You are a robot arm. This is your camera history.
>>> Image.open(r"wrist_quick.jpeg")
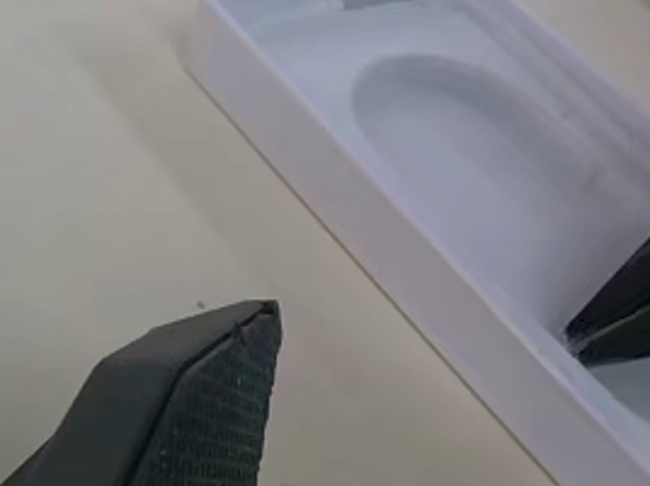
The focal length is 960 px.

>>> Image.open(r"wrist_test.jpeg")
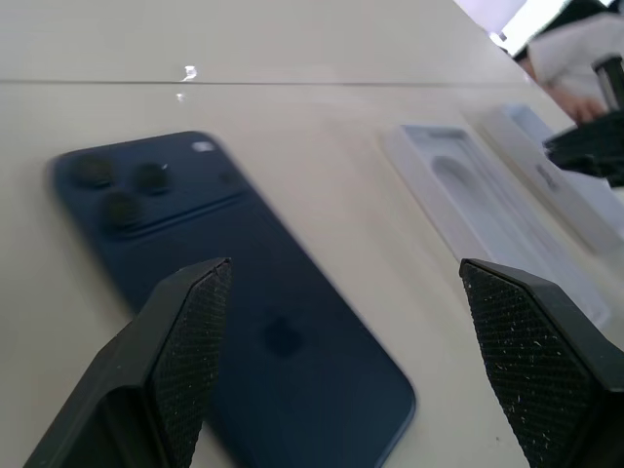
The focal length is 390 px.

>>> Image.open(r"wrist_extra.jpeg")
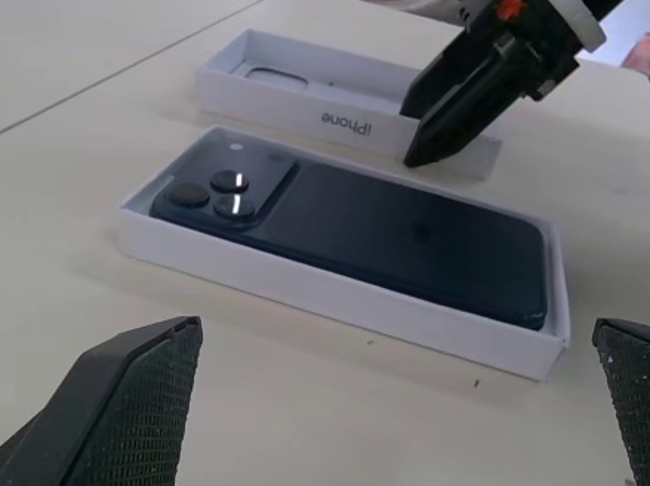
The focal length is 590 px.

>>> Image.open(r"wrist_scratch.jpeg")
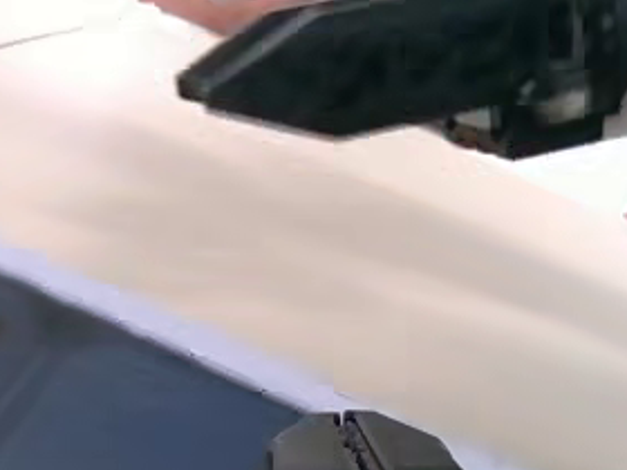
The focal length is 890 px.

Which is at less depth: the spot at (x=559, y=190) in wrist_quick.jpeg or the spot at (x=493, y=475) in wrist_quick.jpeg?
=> the spot at (x=493, y=475) in wrist_quick.jpeg
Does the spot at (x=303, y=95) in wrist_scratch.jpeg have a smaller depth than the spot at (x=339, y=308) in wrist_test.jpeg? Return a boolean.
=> false
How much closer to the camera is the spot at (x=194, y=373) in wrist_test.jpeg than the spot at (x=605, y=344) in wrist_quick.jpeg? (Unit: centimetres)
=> 11.8 cm
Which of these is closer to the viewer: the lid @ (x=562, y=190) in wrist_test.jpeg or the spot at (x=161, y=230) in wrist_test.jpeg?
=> the spot at (x=161, y=230) in wrist_test.jpeg
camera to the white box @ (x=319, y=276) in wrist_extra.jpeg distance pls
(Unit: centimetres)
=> 20.9 cm
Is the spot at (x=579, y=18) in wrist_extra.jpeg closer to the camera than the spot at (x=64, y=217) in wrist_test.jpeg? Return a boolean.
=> false
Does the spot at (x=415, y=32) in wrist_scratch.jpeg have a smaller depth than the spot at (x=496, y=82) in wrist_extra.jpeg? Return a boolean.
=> true
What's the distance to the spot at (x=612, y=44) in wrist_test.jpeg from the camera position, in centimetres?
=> 85.2 cm
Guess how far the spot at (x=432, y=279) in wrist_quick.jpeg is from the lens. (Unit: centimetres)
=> 20.4 cm
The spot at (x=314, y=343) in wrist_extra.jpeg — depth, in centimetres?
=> 21.1 cm
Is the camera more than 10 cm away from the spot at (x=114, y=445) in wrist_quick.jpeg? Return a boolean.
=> false
